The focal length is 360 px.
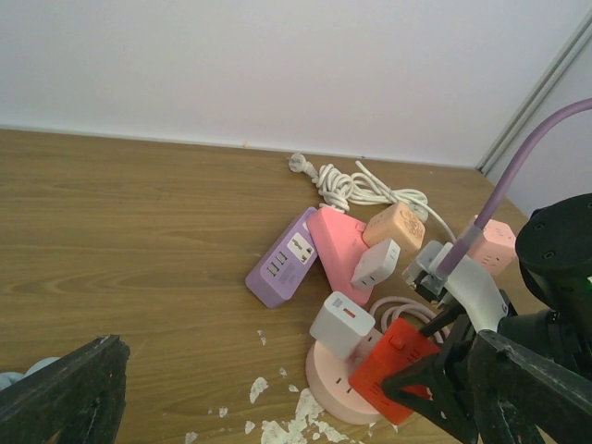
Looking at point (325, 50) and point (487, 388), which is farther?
point (325, 50)

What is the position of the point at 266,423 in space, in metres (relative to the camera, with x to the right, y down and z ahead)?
(-0.025, 0.180, 0.330)

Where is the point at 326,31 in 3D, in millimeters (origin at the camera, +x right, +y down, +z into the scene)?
(51, -316, 587)

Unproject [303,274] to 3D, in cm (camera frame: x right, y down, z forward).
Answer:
(1.1, 5.8, 43.8)

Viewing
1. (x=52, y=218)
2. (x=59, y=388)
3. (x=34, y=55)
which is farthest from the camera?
(x=34, y=55)

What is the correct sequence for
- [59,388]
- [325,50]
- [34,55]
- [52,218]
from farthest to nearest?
[325,50] → [34,55] → [52,218] → [59,388]

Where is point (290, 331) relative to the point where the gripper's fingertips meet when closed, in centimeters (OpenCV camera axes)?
(-0.5, 8.5, 31.3)

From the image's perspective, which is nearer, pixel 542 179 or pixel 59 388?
pixel 59 388

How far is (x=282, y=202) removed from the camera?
57.8cm

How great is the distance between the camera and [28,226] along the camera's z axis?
1.343 feet

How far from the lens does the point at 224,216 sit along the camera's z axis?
1.687ft

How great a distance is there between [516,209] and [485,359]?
2.796ft

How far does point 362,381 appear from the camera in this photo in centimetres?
33.3

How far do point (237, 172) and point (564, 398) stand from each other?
569mm

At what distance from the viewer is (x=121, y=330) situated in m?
0.354

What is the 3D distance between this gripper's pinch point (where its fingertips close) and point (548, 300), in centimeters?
18.3

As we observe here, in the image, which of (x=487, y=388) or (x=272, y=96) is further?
(x=272, y=96)

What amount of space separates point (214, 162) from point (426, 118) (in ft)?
1.560

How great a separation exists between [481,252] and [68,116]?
65.3cm

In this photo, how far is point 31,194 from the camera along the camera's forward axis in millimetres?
444

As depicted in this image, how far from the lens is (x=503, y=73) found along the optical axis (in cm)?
76.2

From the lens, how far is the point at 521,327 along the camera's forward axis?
0.797 ft

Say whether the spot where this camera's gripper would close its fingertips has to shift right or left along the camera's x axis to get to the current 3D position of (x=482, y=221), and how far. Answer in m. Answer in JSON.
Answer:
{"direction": "right", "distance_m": 0.117}

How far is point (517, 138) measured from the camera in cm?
87.8

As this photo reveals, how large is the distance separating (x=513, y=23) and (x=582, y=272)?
2.324 feet

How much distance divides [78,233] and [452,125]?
0.771 metres

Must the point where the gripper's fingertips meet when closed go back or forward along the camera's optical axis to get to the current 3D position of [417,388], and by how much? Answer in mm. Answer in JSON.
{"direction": "forward", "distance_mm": 195}
